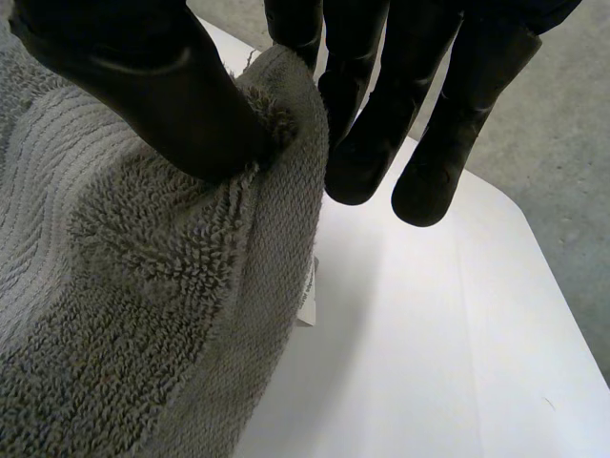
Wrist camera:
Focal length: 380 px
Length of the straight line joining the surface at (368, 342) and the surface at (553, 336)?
7.3 inches.
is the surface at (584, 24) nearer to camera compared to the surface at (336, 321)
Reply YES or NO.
NO.
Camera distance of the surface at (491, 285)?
11.7 inches.
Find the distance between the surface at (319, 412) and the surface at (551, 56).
20.5 inches.
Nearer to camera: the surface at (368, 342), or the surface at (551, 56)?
The surface at (368, 342).
